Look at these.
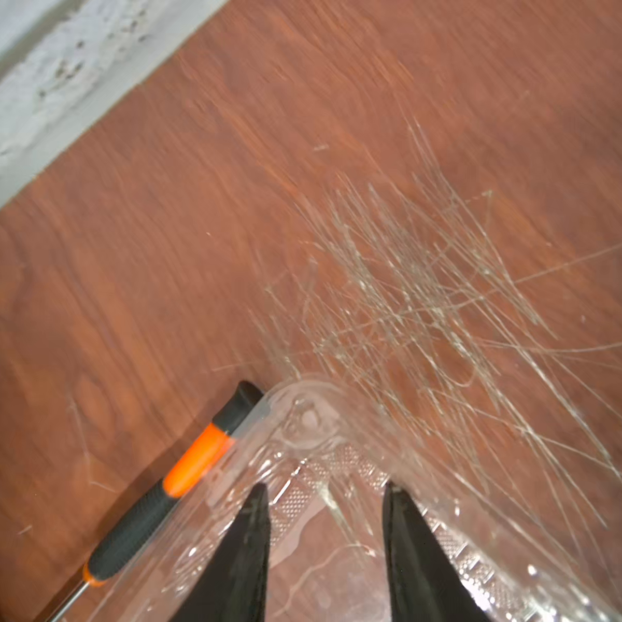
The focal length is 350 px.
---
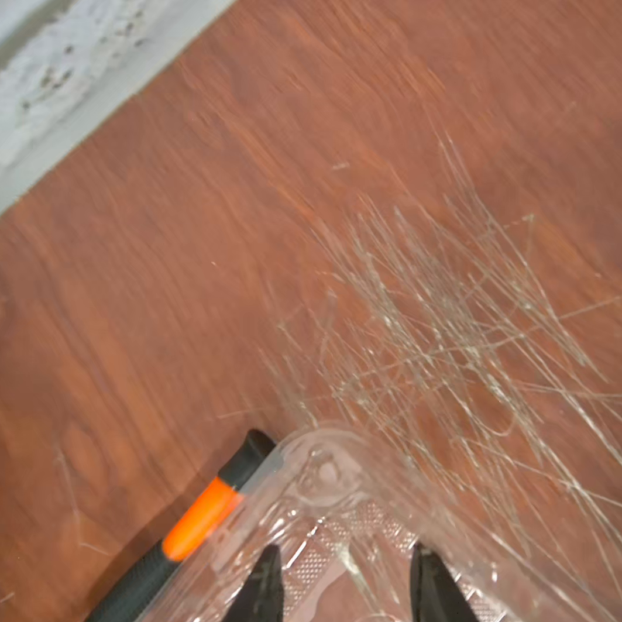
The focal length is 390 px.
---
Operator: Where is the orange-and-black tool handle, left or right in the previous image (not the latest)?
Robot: left
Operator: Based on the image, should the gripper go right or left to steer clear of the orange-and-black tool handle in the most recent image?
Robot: right
